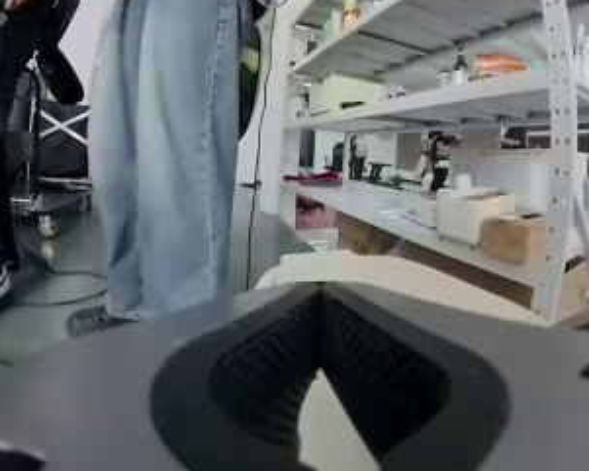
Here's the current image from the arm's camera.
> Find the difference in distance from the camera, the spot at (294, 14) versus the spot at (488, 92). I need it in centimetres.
122.1
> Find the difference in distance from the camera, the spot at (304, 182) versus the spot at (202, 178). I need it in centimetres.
124.9
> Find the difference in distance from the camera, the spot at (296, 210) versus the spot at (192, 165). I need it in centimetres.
204.8
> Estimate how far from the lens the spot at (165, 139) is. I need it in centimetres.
51.6
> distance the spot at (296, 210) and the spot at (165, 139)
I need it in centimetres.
209.8
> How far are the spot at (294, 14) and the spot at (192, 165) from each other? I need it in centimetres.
194.8
